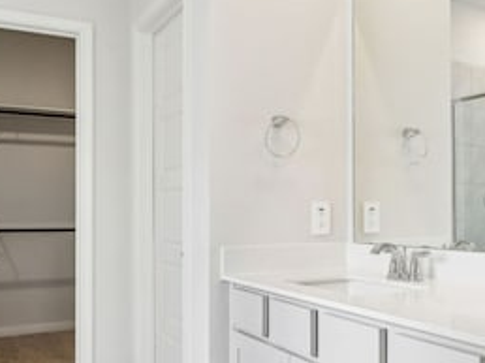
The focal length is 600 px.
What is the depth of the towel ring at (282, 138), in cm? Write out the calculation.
Endpoints: (282, 114), (282, 158)
Physical size ≈ 17.5 cm
Size in pixels = 158 − 114 = 44 px
Distance = focal length × physical size ÷ size in pixels = 600 × 17.5 ÷ 44 = 238.6 cm
